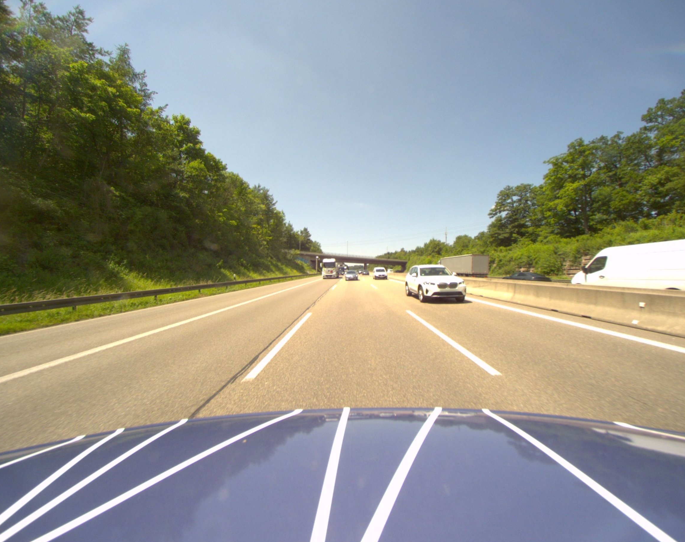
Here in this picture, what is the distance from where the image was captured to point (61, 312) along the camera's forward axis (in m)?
9.31

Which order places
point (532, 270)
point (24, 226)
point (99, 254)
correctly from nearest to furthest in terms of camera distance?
point (24, 226) < point (99, 254) < point (532, 270)

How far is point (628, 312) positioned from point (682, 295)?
4770mm

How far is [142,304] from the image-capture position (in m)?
12.7

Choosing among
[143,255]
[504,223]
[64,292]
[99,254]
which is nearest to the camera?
[64,292]

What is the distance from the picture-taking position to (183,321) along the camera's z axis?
9.49m

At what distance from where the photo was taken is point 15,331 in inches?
300

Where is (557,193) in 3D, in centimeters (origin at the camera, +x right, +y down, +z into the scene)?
(4903, -1771, 6114)

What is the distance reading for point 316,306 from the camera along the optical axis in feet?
40.0

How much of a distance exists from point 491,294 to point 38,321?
1710 centimetres

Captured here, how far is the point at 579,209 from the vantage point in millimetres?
58083

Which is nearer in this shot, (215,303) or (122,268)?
(215,303)

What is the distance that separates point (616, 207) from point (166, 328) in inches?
2457

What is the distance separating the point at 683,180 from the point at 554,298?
45.8 metres

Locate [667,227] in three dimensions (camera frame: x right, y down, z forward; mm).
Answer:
(31897, -4200, 26112)

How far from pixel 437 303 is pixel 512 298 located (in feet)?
9.88

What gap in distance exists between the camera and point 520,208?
75549 millimetres

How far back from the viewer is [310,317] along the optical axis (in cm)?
952

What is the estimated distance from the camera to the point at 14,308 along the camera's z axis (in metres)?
9.50

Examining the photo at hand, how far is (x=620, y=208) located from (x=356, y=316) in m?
57.2

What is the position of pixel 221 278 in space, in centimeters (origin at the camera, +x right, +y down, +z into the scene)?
(-1193, 75, 2682)

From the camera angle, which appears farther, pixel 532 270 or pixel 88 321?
pixel 532 270
